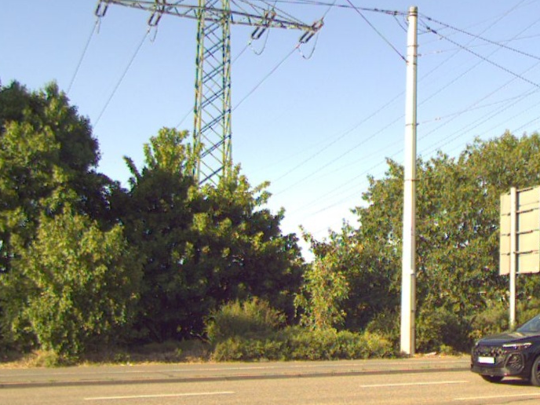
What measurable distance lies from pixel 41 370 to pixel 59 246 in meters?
3.60

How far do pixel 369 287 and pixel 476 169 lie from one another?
27.3ft

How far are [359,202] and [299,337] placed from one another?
600 inches

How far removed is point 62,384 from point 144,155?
15579 mm

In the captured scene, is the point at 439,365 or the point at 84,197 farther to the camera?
the point at 84,197

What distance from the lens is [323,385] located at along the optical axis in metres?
15.2

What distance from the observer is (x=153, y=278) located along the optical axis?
86.0 ft

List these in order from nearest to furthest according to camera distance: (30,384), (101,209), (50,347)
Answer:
(30,384) < (50,347) < (101,209)

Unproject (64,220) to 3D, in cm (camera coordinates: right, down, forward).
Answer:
(-533, 50, 2087)

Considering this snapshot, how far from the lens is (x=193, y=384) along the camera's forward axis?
15.7 meters

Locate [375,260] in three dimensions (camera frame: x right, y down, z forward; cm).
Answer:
(464, 242, 3357)

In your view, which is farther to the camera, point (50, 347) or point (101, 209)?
point (101, 209)

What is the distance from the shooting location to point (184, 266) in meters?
26.1

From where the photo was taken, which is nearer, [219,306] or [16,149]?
[16,149]

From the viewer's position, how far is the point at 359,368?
20.0m

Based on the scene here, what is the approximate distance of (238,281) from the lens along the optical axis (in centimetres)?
2634

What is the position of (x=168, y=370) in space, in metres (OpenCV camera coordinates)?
(-2.40, 3.84, 18.28)

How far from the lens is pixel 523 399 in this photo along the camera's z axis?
1239 cm

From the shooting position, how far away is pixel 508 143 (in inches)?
1635

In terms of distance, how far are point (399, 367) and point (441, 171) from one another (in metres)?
16.7

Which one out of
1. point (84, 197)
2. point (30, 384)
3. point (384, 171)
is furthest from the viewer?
point (384, 171)

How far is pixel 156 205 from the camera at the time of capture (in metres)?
28.5

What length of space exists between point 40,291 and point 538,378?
1277 centimetres
